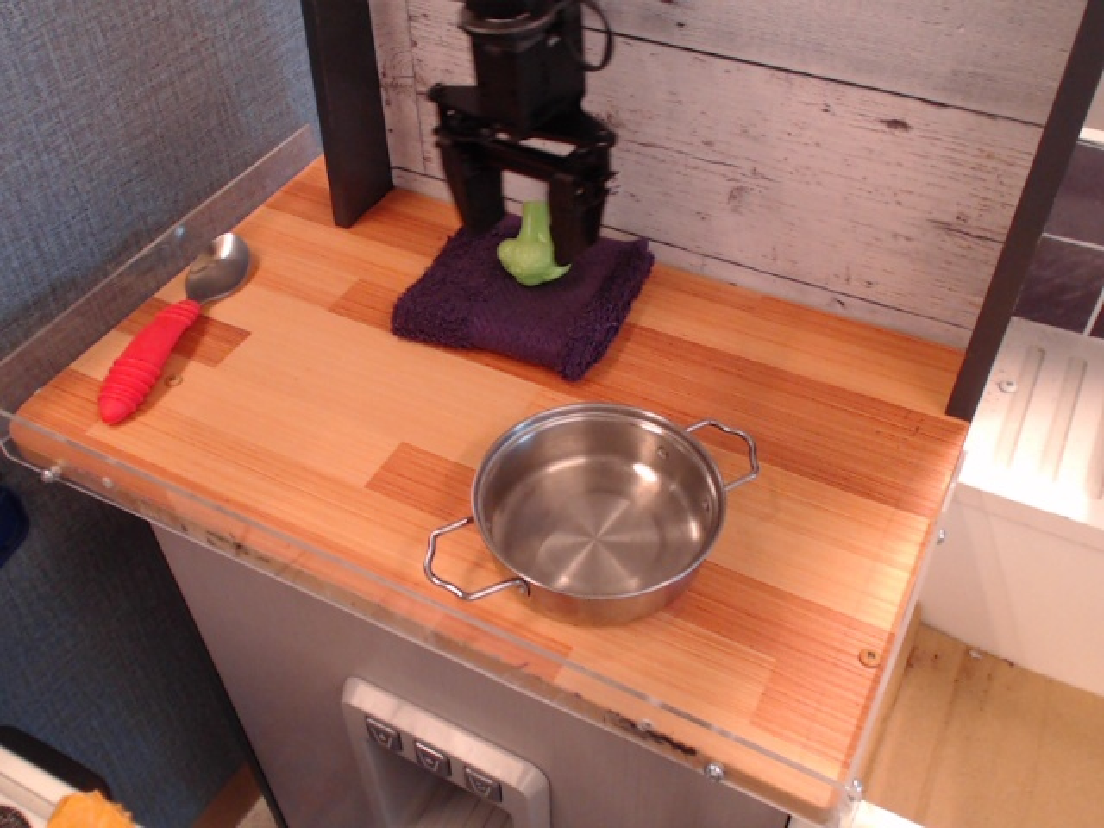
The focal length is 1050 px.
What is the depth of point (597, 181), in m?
0.454
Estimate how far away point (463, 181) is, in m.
0.496
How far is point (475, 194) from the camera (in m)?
0.507
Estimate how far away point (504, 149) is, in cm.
48.1
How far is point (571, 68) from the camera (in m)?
0.465
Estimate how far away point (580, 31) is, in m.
0.460
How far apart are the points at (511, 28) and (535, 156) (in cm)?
6.4
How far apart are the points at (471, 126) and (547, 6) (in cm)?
7.4
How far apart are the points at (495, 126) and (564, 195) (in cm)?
4.3
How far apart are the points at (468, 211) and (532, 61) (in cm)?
9.0
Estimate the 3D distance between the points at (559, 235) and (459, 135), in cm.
6.9
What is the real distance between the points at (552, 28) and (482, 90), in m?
0.040
